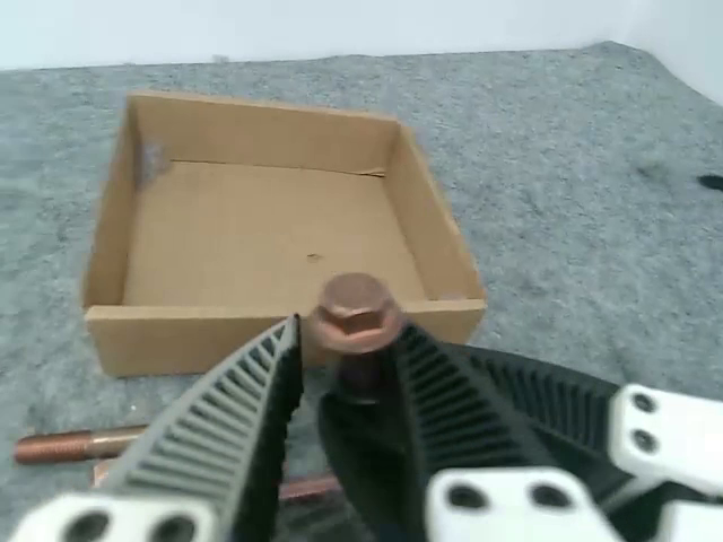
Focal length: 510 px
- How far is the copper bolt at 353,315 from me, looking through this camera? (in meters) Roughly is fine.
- About 0.11 meters from the camera.
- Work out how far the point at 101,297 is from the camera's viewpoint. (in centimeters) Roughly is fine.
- Maybe 20 centimeters.
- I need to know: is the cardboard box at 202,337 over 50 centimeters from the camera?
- No.
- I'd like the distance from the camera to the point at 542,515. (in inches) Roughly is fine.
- 3 inches or so.
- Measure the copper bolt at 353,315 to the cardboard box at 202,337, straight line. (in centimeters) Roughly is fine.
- Estimated: 10 centimeters.
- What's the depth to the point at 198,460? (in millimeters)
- Roughly 84 millimeters.
